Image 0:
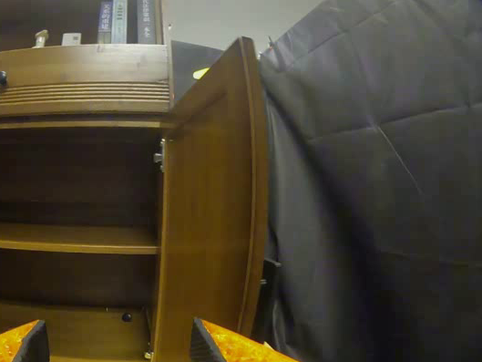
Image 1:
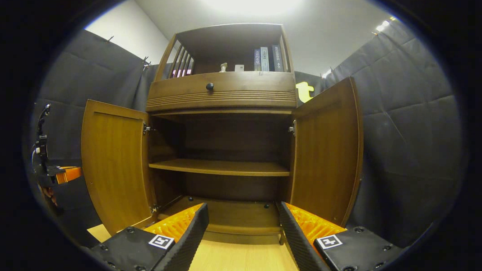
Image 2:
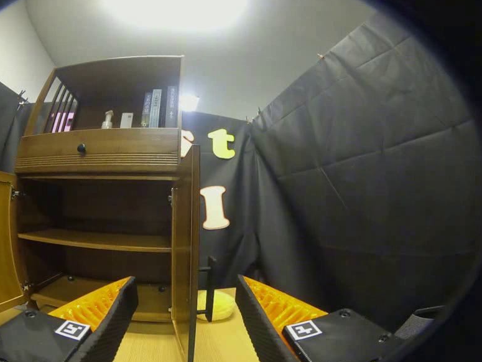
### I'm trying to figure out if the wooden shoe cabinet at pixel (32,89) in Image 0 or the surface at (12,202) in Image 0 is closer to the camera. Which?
the wooden shoe cabinet at pixel (32,89) in Image 0

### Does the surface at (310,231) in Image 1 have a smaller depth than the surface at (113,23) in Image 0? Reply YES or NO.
YES

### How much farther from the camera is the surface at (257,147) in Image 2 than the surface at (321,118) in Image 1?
125 centimeters

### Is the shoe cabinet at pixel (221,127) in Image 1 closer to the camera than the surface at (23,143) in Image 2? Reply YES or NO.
NO

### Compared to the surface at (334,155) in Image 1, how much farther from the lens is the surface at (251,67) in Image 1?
55 centimeters

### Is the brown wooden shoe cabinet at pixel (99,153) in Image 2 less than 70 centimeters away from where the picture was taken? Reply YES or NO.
YES

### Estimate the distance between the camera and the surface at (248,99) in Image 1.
44 centimeters

